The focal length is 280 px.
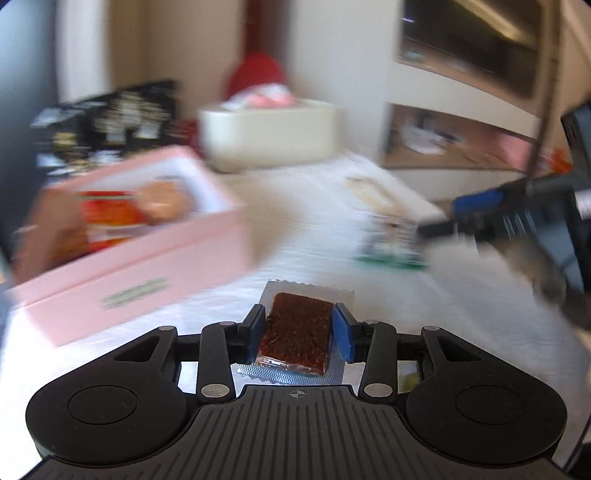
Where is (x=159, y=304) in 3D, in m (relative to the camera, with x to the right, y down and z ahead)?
(-0.111, 0.049, 0.203)

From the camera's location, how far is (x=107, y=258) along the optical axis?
0.16 meters

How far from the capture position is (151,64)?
56.8 centimetres

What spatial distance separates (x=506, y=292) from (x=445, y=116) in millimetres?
1760

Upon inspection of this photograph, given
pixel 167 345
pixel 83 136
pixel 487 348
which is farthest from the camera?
pixel 83 136

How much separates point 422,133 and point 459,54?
1.944ft

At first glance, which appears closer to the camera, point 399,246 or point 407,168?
point 399,246

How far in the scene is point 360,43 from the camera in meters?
0.84

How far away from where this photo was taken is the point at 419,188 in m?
1.42

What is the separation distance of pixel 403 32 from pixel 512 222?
52.67 inches

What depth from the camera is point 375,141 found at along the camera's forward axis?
1136 millimetres

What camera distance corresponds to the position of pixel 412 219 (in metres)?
0.34

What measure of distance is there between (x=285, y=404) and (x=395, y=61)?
1256mm

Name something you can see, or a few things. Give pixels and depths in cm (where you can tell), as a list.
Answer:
- open pink box (148, 255): 17.6 cm
- clear wrapper (296, 340)
- black bag (122, 111): 30.3 cm
- cream tissue box (270, 137): 40.1 cm

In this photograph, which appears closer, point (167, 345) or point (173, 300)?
point (167, 345)

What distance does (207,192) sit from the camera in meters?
0.27

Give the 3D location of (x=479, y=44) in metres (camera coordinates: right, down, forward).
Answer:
(1.122, -1.224, 1.074)

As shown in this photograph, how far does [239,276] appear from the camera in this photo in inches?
9.40
